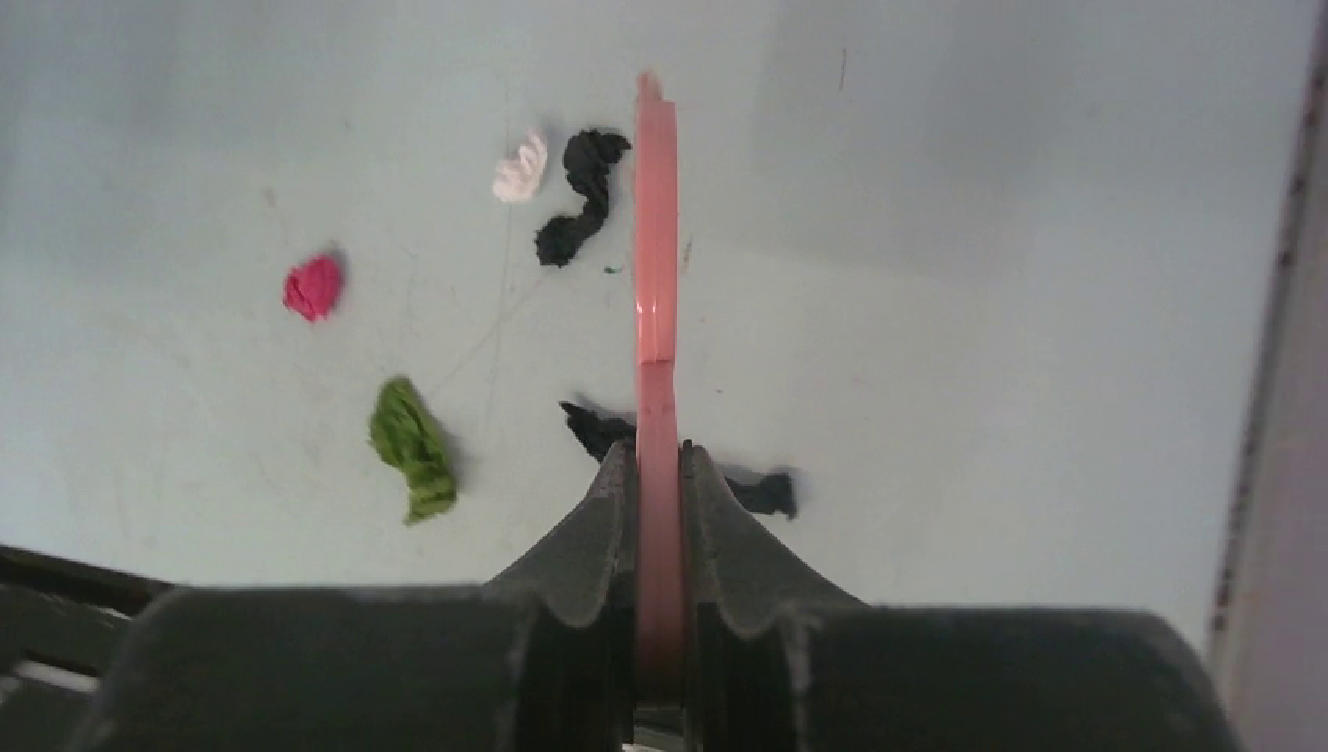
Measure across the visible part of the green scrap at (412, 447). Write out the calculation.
True size ~ 3.7 cm
Edges: (383, 460), (440, 435)
Apparent size = sqrt((440 - 383)**2 + (460 - 435)**2) = 62 px
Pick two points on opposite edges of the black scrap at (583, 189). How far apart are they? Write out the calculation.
True size ~ 8.5 cm
Edges: (558, 264), (603, 132)
Apparent size = sqrt((603 - 558)**2 + (264 - 132)**2) = 139 px
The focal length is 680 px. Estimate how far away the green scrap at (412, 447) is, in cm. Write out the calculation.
Depth = focal length * true size / apparent size = 680 * 3.7 / 62 = 40.6 cm
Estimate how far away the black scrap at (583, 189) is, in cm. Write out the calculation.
Depth = focal length * true size / apparent size = 680 * 8.5 / 139 = 41.6 cm
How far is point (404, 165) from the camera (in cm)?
43.2
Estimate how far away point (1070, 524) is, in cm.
37.5
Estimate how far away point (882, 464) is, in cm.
39.0
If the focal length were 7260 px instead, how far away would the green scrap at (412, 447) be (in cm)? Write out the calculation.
Depth = focal length * true size / apparent size = 7260 * 3.7 / 62 = 433.3 cm
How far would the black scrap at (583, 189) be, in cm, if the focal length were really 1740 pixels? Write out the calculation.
Depth = focal length * true size / apparent size = 1740 * 8.5 / 139 = 106.4 cm
